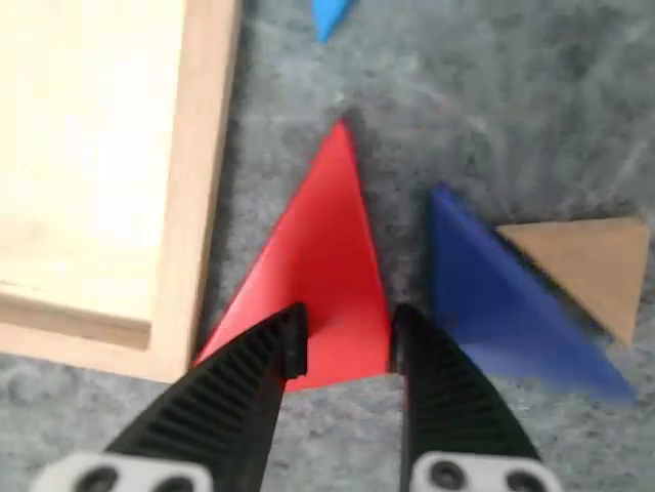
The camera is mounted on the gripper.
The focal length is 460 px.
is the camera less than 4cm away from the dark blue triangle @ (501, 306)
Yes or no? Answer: No
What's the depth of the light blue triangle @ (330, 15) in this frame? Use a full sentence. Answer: In camera coordinates, the light blue triangle @ (330, 15) has a depth of 9.3cm.
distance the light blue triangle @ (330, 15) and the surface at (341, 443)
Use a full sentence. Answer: The distance separating the light blue triangle @ (330, 15) and the surface at (341, 443) is roughly 12.0cm.
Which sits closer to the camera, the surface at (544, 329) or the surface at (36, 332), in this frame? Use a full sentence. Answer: In this photo, of the surface at (544, 329) and the surface at (36, 332), the one closer to the camera is the surface at (544, 329).
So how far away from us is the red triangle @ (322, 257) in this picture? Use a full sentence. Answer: From where the picture was taken, the red triangle @ (322, 257) is about 11.6cm away.
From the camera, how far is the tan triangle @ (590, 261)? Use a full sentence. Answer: The range from the camera to the tan triangle @ (590, 261) is 11.3cm.
